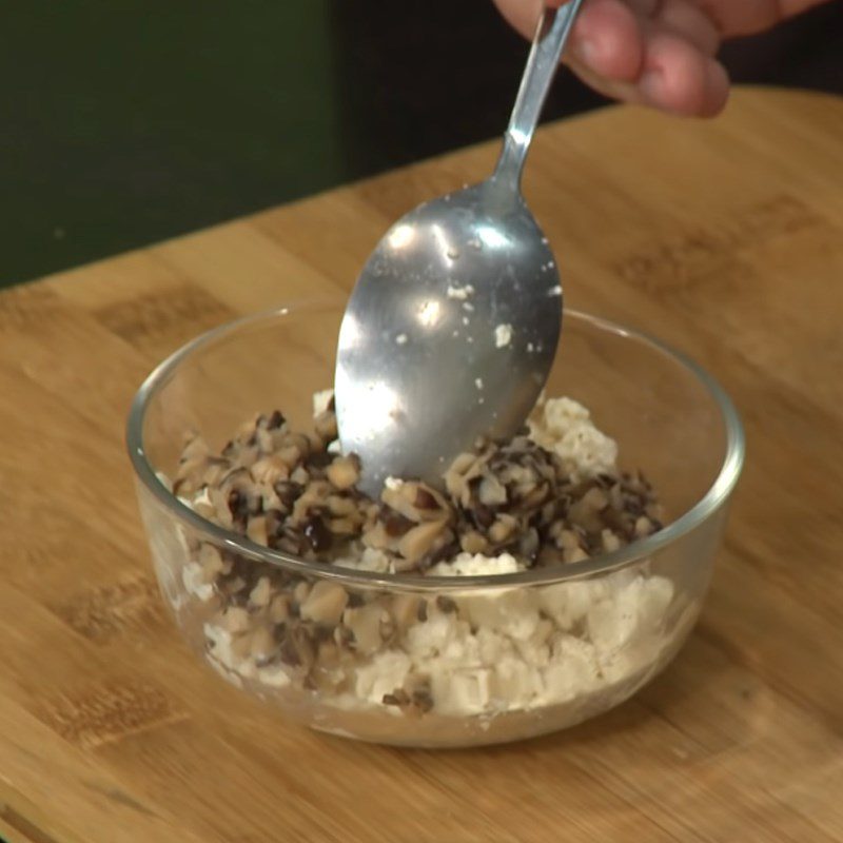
From the lens, the clear glass bowl rim @ <408, 579> is about 57 centimeters away.
Looking through the camera, the glass bowl @ <439, 619> is about 57 centimeters away.
Straight-line distance, the surface at <411, 718> to the clear glass bowl rim @ <408, 579>: 4 centimeters.
The scene depth at the surface at <405, 404> is 64 centimeters.
Along the camera's viewing axis, the surface at <630, 510> is 63 centimeters out.
